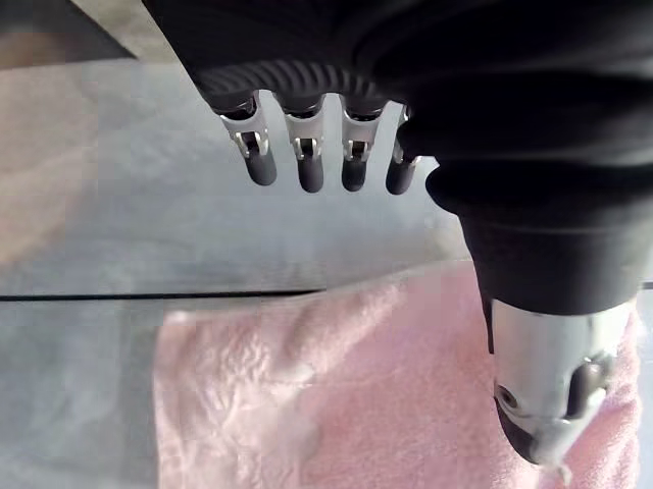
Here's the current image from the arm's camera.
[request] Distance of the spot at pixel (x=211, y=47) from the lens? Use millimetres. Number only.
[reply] 70
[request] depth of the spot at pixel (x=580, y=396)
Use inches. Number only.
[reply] 2.6
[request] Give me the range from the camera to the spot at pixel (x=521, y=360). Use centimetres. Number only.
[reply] 6.6
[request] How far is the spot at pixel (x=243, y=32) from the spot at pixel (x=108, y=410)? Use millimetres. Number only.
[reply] 329
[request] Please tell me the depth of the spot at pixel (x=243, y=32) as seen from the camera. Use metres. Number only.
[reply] 0.063
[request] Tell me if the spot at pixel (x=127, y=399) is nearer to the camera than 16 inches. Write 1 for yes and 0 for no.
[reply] 1
